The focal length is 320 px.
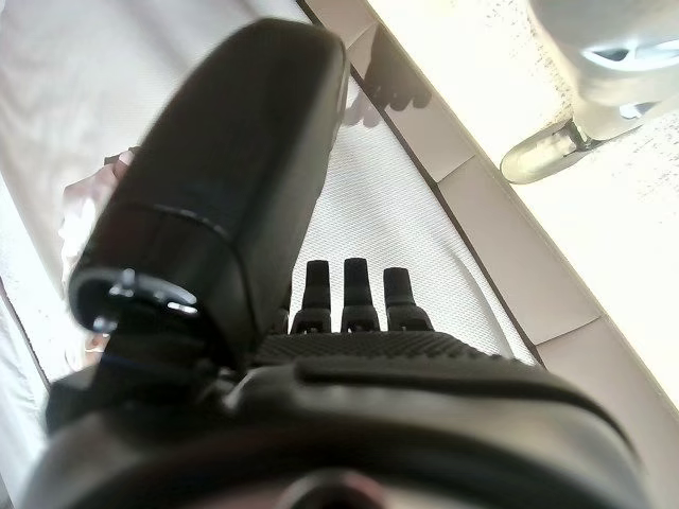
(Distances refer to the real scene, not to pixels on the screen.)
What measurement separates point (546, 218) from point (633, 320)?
18.5cm

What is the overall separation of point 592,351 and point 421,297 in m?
0.230

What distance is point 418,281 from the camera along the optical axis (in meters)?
0.343

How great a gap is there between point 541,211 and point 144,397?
593 mm

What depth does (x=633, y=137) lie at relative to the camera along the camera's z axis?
0.435m

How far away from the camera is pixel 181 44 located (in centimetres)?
37.1

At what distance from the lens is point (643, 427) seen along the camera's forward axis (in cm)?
37.3

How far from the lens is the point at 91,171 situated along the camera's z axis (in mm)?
421

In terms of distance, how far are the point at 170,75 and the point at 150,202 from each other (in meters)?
0.387

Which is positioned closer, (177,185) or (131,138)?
(177,185)

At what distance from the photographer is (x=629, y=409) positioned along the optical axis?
0.376 m

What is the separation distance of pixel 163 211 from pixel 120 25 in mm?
464

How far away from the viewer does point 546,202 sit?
1.623ft

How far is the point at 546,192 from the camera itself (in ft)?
1.623

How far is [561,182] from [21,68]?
81.8 cm

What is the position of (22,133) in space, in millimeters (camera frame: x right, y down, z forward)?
(-434, -179, 477)

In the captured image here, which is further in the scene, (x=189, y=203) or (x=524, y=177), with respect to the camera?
(x=524, y=177)

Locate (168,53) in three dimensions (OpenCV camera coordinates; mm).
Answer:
(-166, -227, 368)

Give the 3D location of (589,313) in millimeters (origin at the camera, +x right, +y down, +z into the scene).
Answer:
(322, 71, 373)

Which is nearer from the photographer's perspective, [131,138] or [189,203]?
[189,203]

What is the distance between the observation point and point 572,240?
1.582ft
